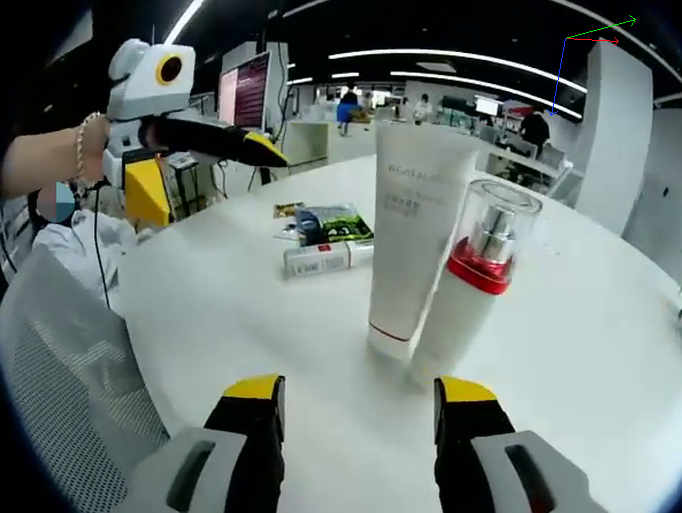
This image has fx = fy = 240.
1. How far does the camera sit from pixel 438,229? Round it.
It's 13 centimetres away.
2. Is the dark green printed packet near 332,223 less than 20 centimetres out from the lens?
no
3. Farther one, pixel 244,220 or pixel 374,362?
Pixel 244,220 is the farther one.
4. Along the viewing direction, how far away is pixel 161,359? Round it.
About 19 centimetres.
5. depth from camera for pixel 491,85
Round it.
I'd estimate 363 centimetres.
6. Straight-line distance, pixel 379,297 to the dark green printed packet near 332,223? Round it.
Roughly 26 centimetres in a straight line.
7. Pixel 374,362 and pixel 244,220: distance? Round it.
37 centimetres
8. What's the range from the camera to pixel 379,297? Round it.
18 centimetres, roughly.
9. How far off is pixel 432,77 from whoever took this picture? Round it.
Pixel 432,77 sits about 431 centimetres away.
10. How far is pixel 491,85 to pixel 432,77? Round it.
I get 142 centimetres.
